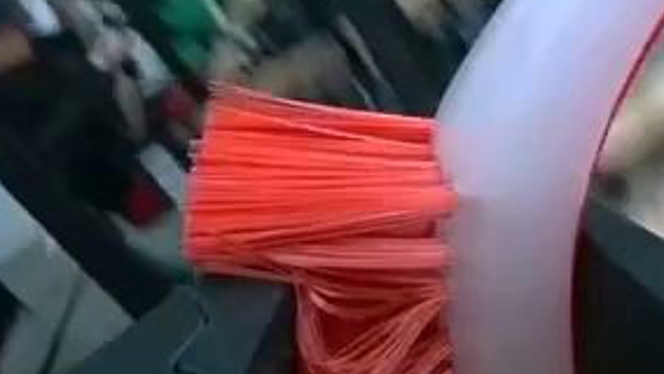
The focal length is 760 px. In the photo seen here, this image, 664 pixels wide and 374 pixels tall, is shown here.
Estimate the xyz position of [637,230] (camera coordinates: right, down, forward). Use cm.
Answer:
(3.6, 0.5, 8.9)

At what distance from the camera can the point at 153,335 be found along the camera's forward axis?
0.068 meters

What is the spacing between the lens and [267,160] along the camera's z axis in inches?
3.49

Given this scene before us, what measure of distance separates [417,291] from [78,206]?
0.701 metres

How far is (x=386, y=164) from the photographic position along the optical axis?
8.9 cm

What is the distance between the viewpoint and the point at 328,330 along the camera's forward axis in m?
0.086

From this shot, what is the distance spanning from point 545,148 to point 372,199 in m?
0.020

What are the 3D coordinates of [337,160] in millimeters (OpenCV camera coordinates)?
(1, -3, 89)

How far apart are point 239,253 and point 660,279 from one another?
0.043 m

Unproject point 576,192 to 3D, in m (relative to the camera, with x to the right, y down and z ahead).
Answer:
(0.028, 0.001, 0.086)

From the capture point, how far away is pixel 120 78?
199.8 centimetres

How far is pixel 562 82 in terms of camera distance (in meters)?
0.082

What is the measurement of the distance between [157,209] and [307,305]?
6.610 feet

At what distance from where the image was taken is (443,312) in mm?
88

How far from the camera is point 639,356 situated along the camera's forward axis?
78 mm

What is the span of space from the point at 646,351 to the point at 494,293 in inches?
0.69

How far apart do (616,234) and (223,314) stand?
0.152 ft

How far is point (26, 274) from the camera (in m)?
3.973
